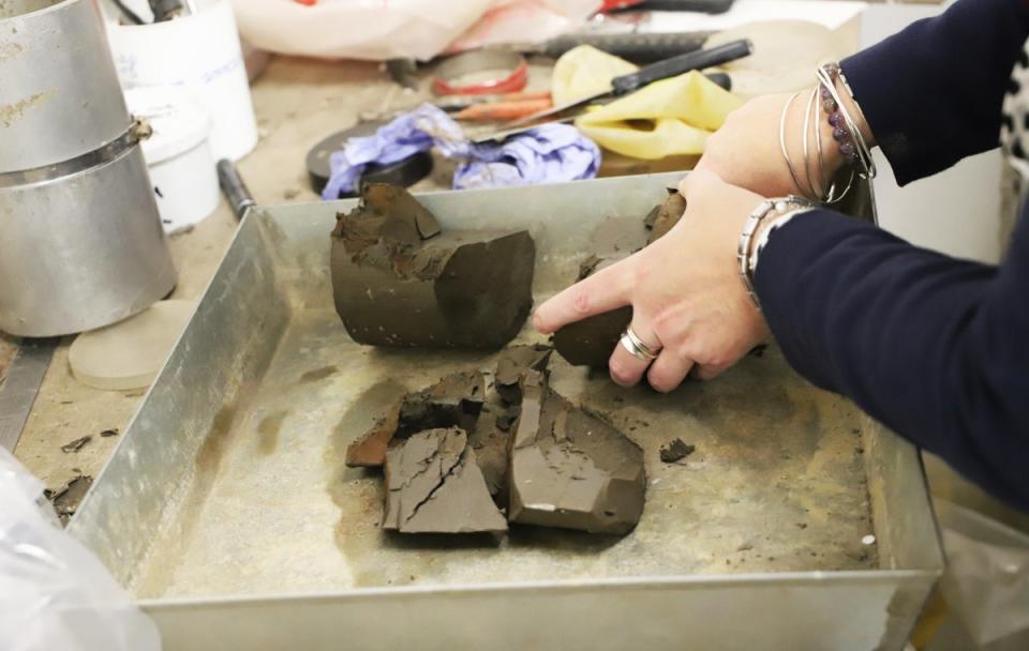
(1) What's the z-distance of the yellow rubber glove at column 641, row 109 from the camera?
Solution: 1.20 metres or so.
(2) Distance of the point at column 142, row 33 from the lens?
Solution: The camera is 1.22 metres from the point at column 142, row 33.
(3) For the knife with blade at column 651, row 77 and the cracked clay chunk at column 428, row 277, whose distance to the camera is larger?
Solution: My answer is the knife with blade.
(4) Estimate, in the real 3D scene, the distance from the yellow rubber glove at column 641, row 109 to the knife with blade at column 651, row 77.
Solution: Roughly 0.07 metres.
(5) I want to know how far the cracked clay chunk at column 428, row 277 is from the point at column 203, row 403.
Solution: That's roughly 0.17 metres.
